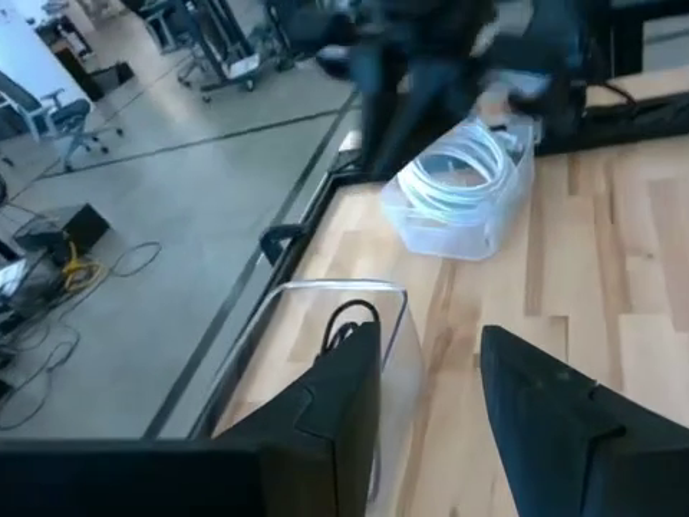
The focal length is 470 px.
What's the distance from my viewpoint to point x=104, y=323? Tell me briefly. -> Estimated at 2.41 meters.
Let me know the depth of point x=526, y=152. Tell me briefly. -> Maybe 0.55 meters.
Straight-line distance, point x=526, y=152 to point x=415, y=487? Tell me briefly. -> 0.40 meters or so.
